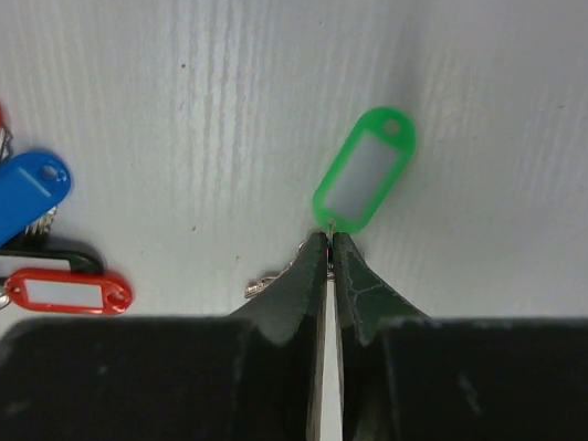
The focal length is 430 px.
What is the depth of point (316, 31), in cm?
13.7
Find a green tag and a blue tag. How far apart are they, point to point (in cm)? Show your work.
Green tag: at (376, 151), depth ≈ 15.1 cm
Blue tag: at (32, 181), depth ≈ 16.0 cm
Offset in the image plane ≈ 12.8 cm
Depth offset = 16.0 - 15.1 = 0.9 cm
Straight-line distance = sqrt(offset in the image plane^2 + depth offset^2) = sqrt(12.8^2 + 0.9^2) = 12.8 cm
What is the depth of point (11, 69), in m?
0.148
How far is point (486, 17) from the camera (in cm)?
13.2
